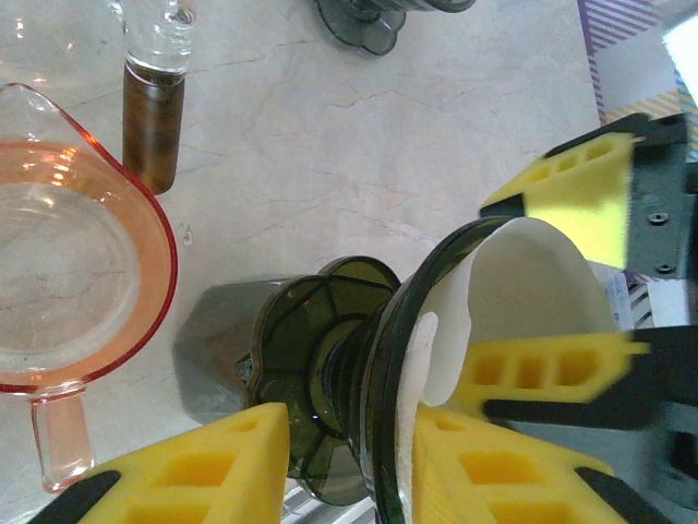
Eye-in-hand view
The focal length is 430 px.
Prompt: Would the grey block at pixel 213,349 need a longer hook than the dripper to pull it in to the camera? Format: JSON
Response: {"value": "yes"}

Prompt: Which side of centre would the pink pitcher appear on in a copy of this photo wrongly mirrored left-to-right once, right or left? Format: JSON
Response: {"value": "right"}

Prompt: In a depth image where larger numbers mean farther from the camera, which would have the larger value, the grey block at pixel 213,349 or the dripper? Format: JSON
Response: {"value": "the grey block"}

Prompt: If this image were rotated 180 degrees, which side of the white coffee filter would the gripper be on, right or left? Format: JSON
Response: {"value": "right"}

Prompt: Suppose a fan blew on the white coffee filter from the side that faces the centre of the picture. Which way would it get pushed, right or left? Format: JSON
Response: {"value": "right"}

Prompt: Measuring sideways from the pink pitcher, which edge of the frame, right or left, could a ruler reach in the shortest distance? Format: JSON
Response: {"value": "left"}

